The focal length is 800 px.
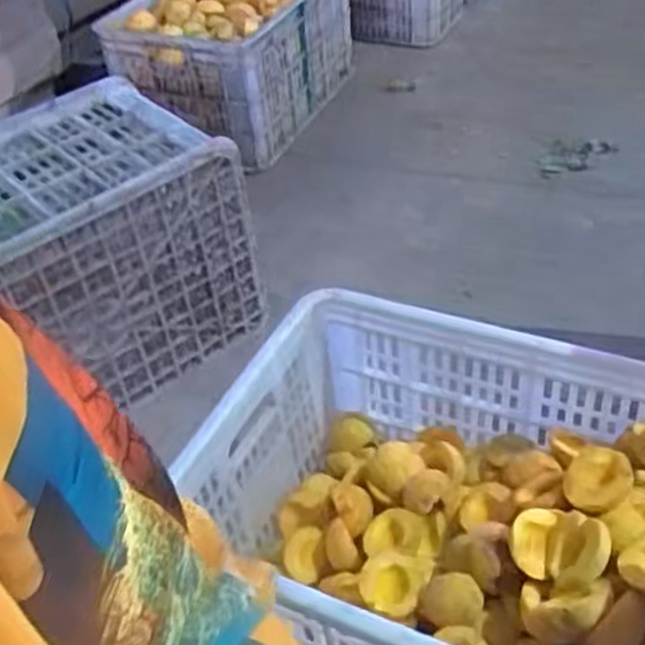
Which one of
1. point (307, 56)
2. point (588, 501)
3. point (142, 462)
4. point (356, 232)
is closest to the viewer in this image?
point (142, 462)

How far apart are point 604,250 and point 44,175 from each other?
34.34 inches

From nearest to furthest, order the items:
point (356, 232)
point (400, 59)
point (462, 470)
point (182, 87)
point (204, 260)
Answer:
point (462, 470), point (204, 260), point (356, 232), point (182, 87), point (400, 59)

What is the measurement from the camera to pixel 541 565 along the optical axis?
676 millimetres

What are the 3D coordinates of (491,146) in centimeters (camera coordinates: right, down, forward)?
(34.3, -35.6, 159.9)

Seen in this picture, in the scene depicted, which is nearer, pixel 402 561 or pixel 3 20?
pixel 402 561

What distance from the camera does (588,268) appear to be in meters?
1.293

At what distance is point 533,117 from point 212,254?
0.874 metres

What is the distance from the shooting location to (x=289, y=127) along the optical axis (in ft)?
5.669

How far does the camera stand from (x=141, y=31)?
1591mm

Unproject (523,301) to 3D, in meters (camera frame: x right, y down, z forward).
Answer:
(0.325, -0.034, 1.277)

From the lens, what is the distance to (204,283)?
1.143 m

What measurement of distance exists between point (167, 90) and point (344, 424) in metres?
0.944

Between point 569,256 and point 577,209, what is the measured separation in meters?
0.149

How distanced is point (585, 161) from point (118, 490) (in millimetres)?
1404

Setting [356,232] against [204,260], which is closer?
[204,260]

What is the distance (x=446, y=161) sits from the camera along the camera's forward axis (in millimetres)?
1585

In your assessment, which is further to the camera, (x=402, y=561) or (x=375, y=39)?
(x=375, y=39)

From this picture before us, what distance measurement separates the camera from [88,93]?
119.9 centimetres

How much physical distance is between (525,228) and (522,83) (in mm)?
612

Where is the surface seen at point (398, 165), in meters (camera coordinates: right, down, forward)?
(0.153, -0.318, 1.605)

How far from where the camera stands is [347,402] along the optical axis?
0.986 metres

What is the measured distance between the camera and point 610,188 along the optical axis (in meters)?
1.455
